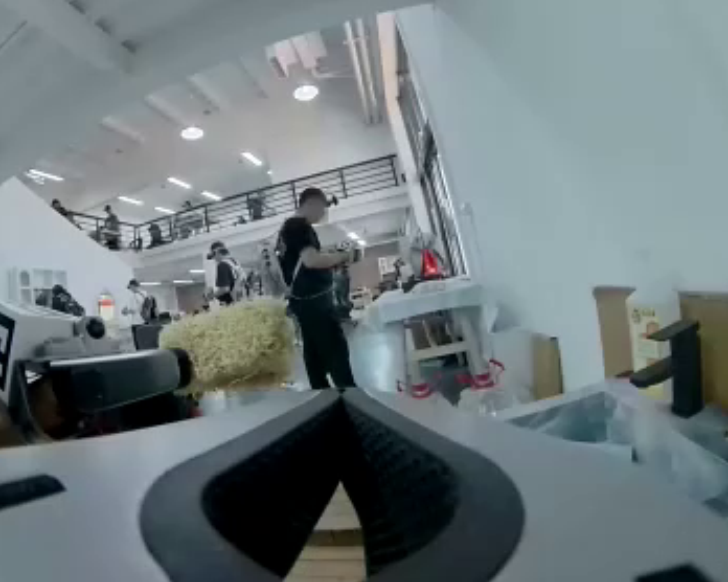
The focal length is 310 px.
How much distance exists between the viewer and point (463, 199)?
7.825 ft

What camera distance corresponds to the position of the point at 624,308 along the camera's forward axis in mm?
740

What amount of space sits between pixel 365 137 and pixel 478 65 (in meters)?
5.304

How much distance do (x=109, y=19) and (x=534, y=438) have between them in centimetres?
256.1

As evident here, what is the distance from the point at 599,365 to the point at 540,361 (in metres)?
0.428

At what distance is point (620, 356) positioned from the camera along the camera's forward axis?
2.596 feet

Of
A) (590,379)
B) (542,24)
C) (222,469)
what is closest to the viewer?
(222,469)

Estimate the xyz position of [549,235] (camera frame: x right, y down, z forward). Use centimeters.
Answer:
(73.7, -20.1, 114.6)

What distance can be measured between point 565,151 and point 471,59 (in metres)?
0.886

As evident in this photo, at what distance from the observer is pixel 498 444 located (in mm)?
77

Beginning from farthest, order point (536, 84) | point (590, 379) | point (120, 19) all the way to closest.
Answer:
point (120, 19)
point (590, 379)
point (536, 84)

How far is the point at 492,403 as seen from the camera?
47.25 inches

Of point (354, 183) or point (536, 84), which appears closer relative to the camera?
point (536, 84)

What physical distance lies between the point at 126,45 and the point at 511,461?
2725 mm

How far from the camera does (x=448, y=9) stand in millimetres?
1313

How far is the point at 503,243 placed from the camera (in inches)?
67.61

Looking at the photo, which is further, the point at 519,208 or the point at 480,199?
the point at 480,199

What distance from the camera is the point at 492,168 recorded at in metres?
1.568

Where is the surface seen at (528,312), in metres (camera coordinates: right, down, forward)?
(0.847, 0.130, 1.555)

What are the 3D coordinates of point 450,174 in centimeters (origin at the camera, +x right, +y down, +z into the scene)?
(75.7, -98.1, 254.0)

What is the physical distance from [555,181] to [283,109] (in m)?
6.290

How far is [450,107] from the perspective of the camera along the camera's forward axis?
1980 millimetres

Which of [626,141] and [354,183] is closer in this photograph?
[626,141]
